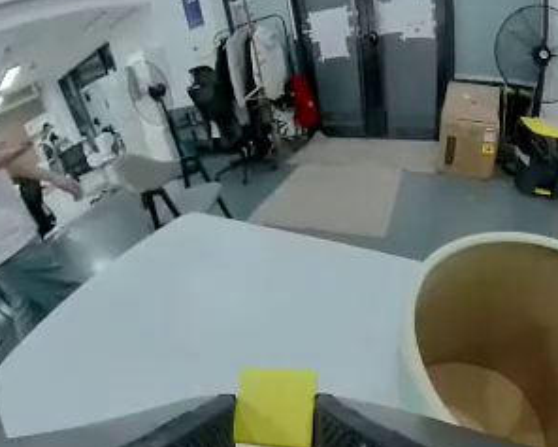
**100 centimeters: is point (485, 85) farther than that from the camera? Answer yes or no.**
yes

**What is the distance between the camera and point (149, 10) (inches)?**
138.4 inches

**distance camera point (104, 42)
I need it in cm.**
426.1 centimeters

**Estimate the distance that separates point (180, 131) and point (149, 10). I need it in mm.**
1878 millimeters

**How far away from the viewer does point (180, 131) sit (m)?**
4.167 meters

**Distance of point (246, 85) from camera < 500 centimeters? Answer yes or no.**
yes

